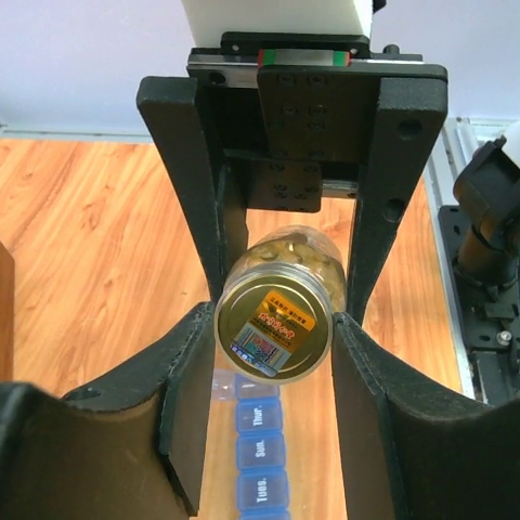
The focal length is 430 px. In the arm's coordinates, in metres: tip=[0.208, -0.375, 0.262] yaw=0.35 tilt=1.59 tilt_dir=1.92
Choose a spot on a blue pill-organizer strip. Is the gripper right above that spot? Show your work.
Blue pill-organizer strip: pixel (261, 484)
Where the gripper would land: (279, 316)
Gap right in the picture ≈ -0.027 m
Gap up in the picture ≈ -0.002 m
Picture right, in the arm's axes = (cos(yaw), sin(yaw)) = (cos(0.35), sin(0.35)) = (0.939, 0.343)
Picture up, in the arm's axes = (-sin(yaw), cos(yaw)) = (-0.343, 0.939)
Move = gap right * picture right + gap up * picture up = -0.027 * (0.939, 0.343) + (-0.002) * (-0.343, 0.939) = (-0.025, -0.011) m
New position = tip + move = (0.208, -0.375) + (-0.025, -0.011) = (0.183, -0.386) m
Distance to move = sqrt((-0.025)^2 + (-0.011)^2) = 0.027 m
Lined up (within 0.02 m)? 0.027 >= 0.02, so no
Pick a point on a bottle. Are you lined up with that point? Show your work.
Bottle: pixel (283, 293)
Where the gripper would land: (279, 316)
Gap right in the picture ≈ 0.002 m
Gap up in the picture ≈ -0.003 m
Picture right, in the arm's axes = (cos(yaw), sin(yaw)) = (cos(0.35), sin(0.35)) = (0.939, 0.343)
Picture up, in the arm's axes = (-sin(yaw), cos(yaw)) = (-0.343, 0.939)
Move = gap right * picture right + gap up * picture up = 0.002 * (0.939, 0.343) + (-0.003) * (-0.343, 0.939) = (0.003, -0.002) m
New position = tip + move = (0.208, -0.375) + (0.003, -0.002) = (0.211, -0.377) m
Distance to move = sqrt(0.003^2 + (-0.002)^2) = 0.004 m
Lined up (within 0.02 m)? 0.004 < 0.02, so yes
